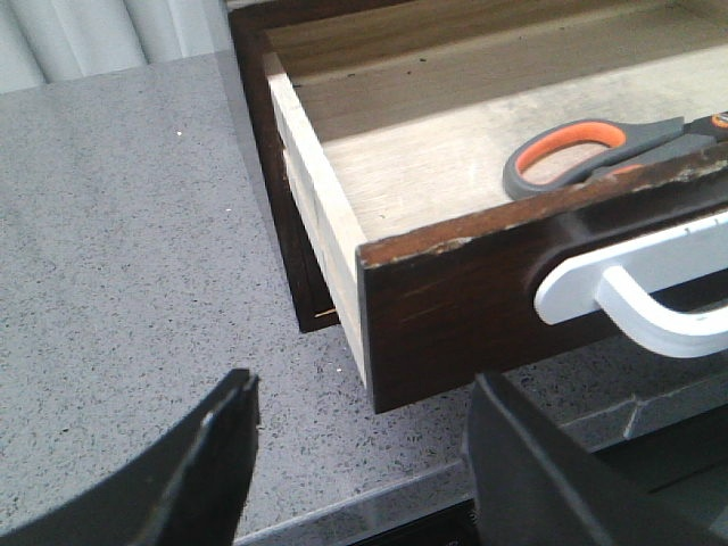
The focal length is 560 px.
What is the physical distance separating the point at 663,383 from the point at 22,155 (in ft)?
1.978

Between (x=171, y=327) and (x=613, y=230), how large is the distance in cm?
30.7

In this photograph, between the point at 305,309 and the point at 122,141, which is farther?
the point at 122,141

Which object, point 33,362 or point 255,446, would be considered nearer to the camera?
point 255,446

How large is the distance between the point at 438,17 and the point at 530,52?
0.225ft

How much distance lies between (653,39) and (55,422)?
0.451m

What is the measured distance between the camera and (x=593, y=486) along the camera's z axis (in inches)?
2.95

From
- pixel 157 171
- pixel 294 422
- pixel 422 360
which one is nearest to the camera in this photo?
pixel 422 360

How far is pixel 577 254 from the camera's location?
0.172 m

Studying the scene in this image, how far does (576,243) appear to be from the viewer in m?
0.168

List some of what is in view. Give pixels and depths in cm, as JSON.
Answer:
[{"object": "white handle", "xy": [648, 280], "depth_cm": 18.2}, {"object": "dark brown drawer", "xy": [455, 284], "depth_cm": 16.5}]

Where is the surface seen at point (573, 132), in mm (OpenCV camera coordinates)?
(111, -62, 299)

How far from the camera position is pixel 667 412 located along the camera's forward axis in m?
0.328

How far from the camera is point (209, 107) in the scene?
623 millimetres

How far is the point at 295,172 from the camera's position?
25.8cm

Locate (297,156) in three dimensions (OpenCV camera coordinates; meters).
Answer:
(-0.028, -0.039, 0.233)

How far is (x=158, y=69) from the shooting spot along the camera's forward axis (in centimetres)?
70.2

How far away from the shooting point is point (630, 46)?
1.225 feet
